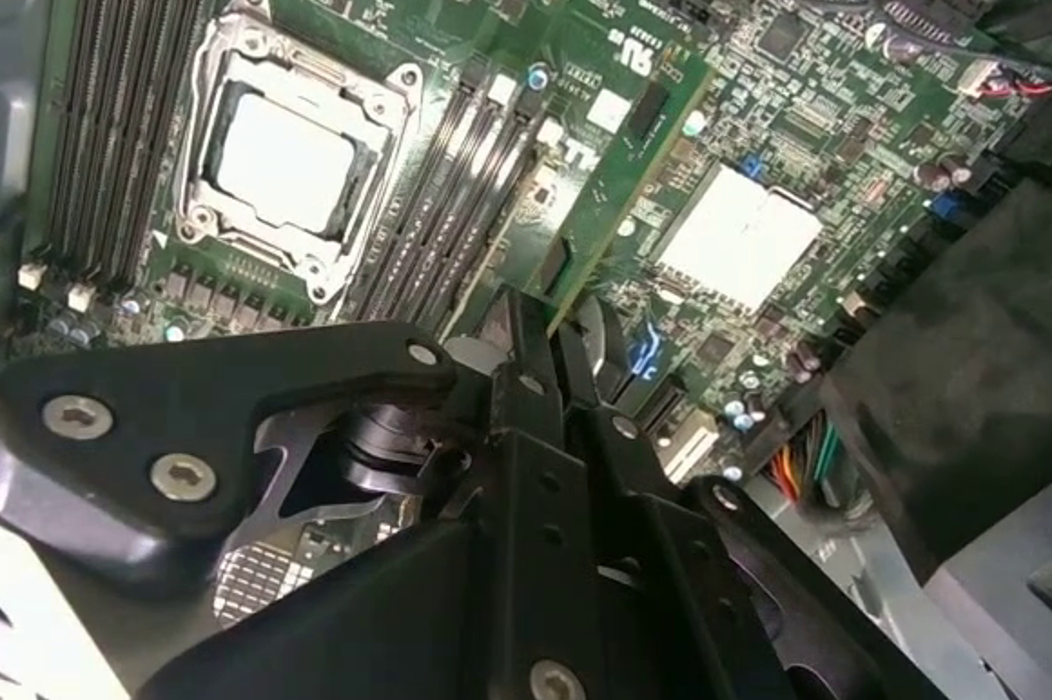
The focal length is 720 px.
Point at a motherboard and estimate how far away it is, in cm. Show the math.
Position in the image: (294, 135)
Endpoints: (43, 88), (894, 248)
Apparent span = √((894 - 43)² + (248 - 88)²) = 866 px
Real span ≈ 31.7 cm
Depth = focal length · real span / apparent span = 720 · 31.7 / 866 = 26.4 cm
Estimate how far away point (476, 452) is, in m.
0.109
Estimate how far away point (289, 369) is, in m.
0.098
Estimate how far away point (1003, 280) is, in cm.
21.2
